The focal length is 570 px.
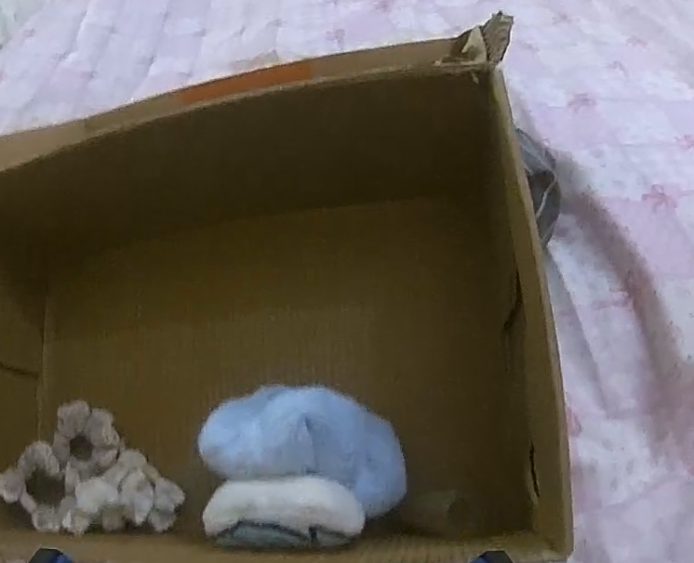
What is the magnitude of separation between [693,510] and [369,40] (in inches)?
19.72

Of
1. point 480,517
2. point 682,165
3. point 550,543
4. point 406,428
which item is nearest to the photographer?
point 550,543

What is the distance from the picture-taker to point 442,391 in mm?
264

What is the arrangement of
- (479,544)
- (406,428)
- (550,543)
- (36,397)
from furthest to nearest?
(36,397), (406,428), (479,544), (550,543)

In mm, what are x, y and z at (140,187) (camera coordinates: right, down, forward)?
(-100, -50, 271)

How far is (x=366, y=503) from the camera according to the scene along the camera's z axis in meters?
0.21

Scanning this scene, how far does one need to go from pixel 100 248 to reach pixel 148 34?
51.9 centimetres

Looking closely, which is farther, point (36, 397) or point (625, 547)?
point (36, 397)

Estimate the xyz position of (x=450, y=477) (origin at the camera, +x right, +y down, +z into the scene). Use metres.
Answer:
(0.049, 0.087, 0.246)

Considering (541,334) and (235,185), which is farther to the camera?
(235,185)

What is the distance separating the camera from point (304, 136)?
9.74 inches

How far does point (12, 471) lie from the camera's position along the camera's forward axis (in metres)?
0.25

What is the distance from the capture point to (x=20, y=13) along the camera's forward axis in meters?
0.69

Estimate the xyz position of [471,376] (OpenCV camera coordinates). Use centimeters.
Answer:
(5.9, 4.3, 26.5)

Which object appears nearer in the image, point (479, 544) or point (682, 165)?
point (479, 544)

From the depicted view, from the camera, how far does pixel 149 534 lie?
9.66 inches

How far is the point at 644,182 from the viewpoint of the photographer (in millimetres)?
342

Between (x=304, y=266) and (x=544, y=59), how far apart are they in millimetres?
343

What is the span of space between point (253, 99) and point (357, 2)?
0.48 metres

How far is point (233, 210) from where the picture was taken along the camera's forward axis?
1.000ft

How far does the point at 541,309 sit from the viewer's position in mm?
176

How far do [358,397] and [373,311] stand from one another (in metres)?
0.04

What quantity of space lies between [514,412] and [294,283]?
129 millimetres
